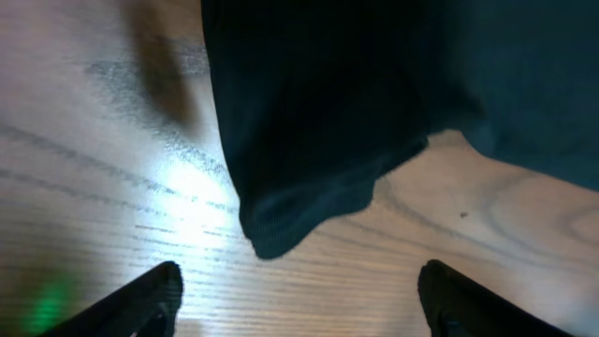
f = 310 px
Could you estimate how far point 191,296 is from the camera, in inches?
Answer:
around 6.6in
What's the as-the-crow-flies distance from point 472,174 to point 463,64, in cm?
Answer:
around 7.2cm
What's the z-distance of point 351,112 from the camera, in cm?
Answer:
around 12.1cm
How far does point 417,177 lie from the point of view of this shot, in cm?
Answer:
around 17.1cm
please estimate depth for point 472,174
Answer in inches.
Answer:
around 7.2in
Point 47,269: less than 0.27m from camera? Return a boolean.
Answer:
true
